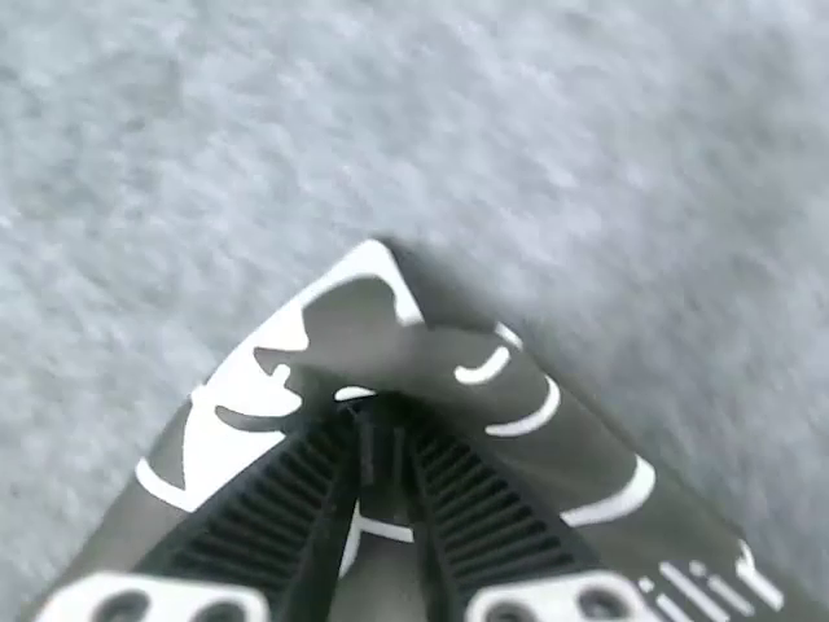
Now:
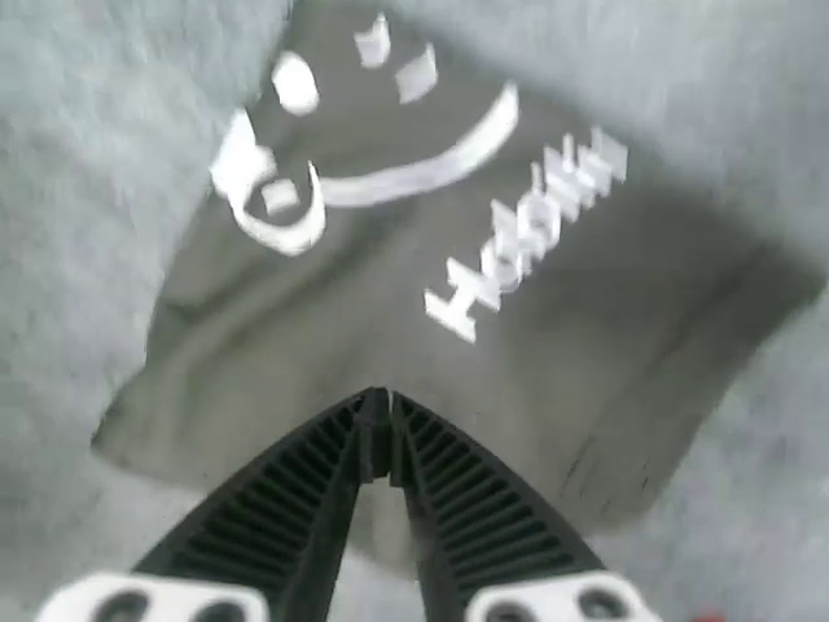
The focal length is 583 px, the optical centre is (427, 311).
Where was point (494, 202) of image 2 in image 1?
hidden
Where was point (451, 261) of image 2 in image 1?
hidden
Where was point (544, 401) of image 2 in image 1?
out of view
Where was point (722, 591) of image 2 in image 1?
out of view
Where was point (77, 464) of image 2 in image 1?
out of view
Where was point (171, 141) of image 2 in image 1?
[44, 362]
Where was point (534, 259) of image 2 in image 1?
hidden
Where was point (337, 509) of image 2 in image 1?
on the gripper
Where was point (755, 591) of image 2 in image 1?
out of view
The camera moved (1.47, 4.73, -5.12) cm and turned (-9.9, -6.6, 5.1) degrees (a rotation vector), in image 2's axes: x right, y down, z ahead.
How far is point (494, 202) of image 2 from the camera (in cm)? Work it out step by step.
In image 1: hidden, so can't triangulate
Depth ≈ 18.7 cm
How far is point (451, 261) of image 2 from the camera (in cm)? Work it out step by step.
In image 1: hidden, so can't triangulate
Depth ≈ 19.4 cm
